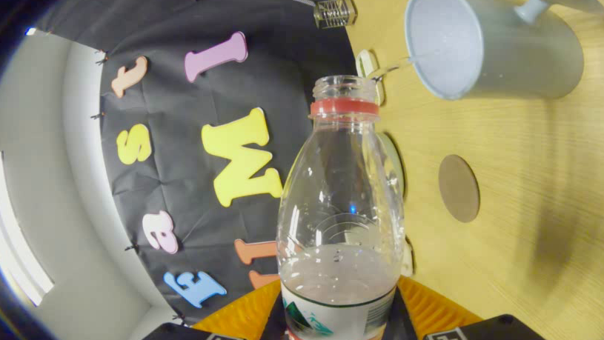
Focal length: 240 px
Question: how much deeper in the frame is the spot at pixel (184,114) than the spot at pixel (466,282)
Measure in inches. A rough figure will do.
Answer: 24 inches.

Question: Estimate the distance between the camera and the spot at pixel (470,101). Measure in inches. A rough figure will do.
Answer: 9 inches.

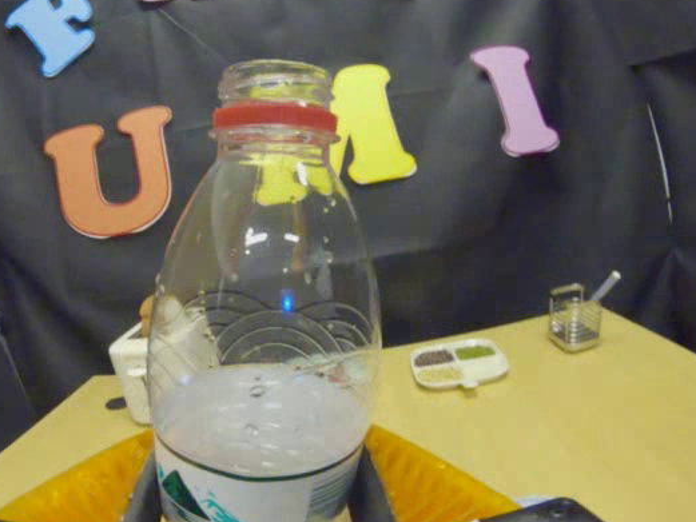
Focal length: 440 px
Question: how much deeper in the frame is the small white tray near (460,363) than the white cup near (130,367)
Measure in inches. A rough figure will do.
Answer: 5 inches.

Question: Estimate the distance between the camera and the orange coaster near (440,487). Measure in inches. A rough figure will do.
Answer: 4 inches.

